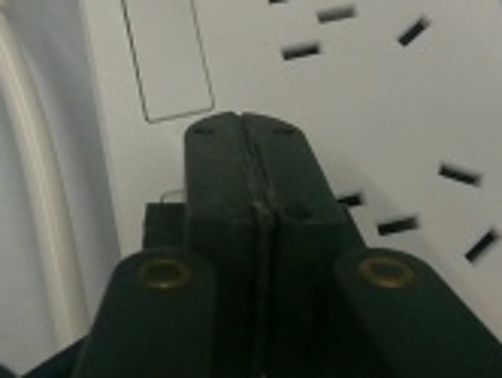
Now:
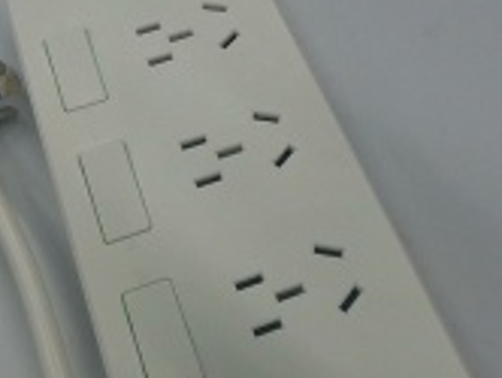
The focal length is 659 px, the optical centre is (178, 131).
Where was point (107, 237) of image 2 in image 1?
[150, 113]
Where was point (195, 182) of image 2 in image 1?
[281, 52]
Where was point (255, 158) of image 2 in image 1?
[372, 29]
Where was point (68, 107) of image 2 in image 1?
out of view
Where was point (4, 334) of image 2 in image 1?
[2, 217]
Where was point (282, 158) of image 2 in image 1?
[410, 34]
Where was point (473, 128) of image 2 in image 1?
out of view
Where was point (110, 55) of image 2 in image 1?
out of view
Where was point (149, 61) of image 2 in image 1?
out of view
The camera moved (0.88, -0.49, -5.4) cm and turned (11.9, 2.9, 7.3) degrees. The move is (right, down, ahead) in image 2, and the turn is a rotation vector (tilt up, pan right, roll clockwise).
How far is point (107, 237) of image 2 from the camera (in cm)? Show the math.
In image 1: (150, 113)
Lens distortion: small
Corrected for the turn = (150, 113) rotated by (-11.9, -2.9, -7.3) degrees = (122, 257)
Shift in y = 257 − 237 = 20 px
Pixels from centre = 257 − 131 = 126 px
Depth = (focal length × move down − pixels from centre × move ahead) ÷ shift = (659 × (-0.49) − 126 × (-5.4)) ÷ 20 = (-322.91 − (-680.4)) ÷ 20 = 357.49 ÷ 20 = 17.9 cm
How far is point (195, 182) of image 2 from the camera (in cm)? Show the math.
In image 1: (281, 52)
Lens distortion: small
Corrected for the turn = (281, 52) rotated by (-11.9, -2.9, -7.3) degrees = (245, 179)
Shift in x = 245 − 195 = 50 px
Pixels from centre = 245 − 178 = 67 px
Depth = (focal length × move right − pixels from centre × move ahead) ÷ shift = (659 × 0.88 − 67 × (-5.4)) ÷ 50 = (579.92 − (-361.8)) ÷ 50 = 941.72 ÷ 50 = 18.8 cm
